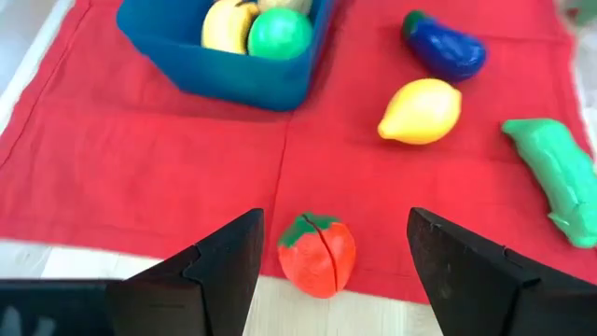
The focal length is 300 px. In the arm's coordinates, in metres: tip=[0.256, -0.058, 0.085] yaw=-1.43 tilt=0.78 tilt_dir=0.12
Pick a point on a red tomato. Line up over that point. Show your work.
Red tomato: at (317, 254)
Going straight down, the gripper lands at: (320, 246)
Offset right in the image ≈ -0.001 m
Offset up in the image ≈ -0.003 m
Image right, in the arm's axes = (cos(yaw), sin(yaw)) = (cos(-1.43), sin(-1.43)) = (0.140, -0.990)
Image up, in the arm's axes = (-sin(yaw), cos(yaw)) = (0.990, 0.140)
Move = offset right × image right + offset up × image up = -0.001 × (0.140, -0.990) + (-0.003) × (0.990, 0.140) = (-0.003, 0.001) m
Target = tip + move = (0.256, -0.058) + (-0.003, 0.001) = (0.253, -0.057) m
Distance to move = √((-0.003)² + 0.001²) = 0.003 m
Lined up before moving (within 0.02 m)? 0.003 < 0.02, so yes
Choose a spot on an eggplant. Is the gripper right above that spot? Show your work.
Eggplant: at (446, 49)
Going straight down, the gripper lands at: (320, 246)
Offset right in the image ≈ 0.099 m
Offset up in the image ≈ 0.148 m
Image right, in the arm's axes = (cos(yaw), sin(yaw)) = (cos(-1.43), sin(-1.43)) = (0.140, -0.990)
Image up, in the arm's axes = (-sin(yaw), cos(yaw)) = (0.990, 0.140)
Move = offset right × image right + offset up × image up = 0.099 × (0.140, -0.990) + 0.148 × (0.990, 0.140) = (0.160, -0.077) m
Target = tip + move = (0.256, -0.058) + (0.160, -0.077) = (0.416, -0.135) m
Distance to move = √(0.160² + (-0.077)²) = 0.178 m
Lined up (within 0.02 m)? 0.178 ≥ 0.02, so no
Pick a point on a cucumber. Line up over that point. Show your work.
Cucumber: at (555, 177)
Going straight down, the gripper lands at: (320, 246)
Offset right in the image ≈ 0.155 m
Offset up in the image ≈ 0.049 m
Image right, in the arm's axes = (cos(yaw), sin(yaw)) = (cos(-1.43), sin(-1.43)) = (0.140, -0.990)
Image up, in the arm's axes = (-sin(yaw), cos(yaw)) = (0.990, 0.140)
Move = offset right × image right + offset up × image up = 0.155 × (0.140, -0.990) + 0.049 × (0.990, 0.140) = (0.070, -0.147) m
Target = tip + move = (0.256, -0.058) + (0.070, -0.147) = (0.326, -0.205) m
Distance to move = √(0.070² + (-0.147)²) = 0.163 m
Lined up before moving (within 0.02 m)? 0.163 ≥ 0.02, so no
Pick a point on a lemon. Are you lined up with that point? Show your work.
Lemon: at (421, 110)
Going straight down, the gripper lands at: (320, 246)
Offset right in the image ≈ 0.067 m
Offset up in the image ≈ 0.087 m
Image right, in the arm's axes = (cos(yaw), sin(yaw)) = (cos(-1.43), sin(-1.43)) = (0.140, -0.990)
Image up, in the arm's axes = (-sin(yaw), cos(yaw)) = (0.990, 0.140)
Move = offset right × image right + offset up × image up = 0.067 × (0.140, -0.990) + 0.087 × (0.990, 0.140) = (0.096, -0.054) m
Target = tip + move = (0.256, -0.058) + (0.096, -0.054) = (0.352, -0.112) m
Distance to move = √(0.096² + (-0.054)²) = 0.110 m
Lined up (within 0.02 m)? 0.110 ≥ 0.02, so no
